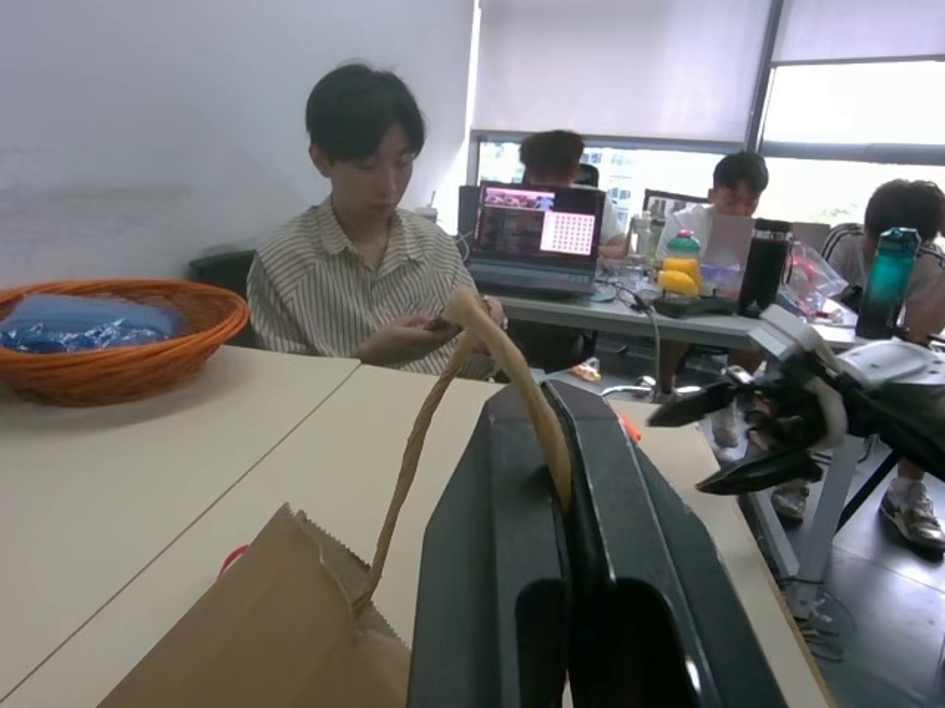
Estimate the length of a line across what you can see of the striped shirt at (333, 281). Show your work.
True span ≈ 35.9 cm
Edges: (252, 322), (438, 229)
Span in pixels = √((438 - 252)² + (322 - 229)²) = 208 px
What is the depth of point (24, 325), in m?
0.601
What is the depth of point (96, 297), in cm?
82.7
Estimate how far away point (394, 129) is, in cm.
88.9
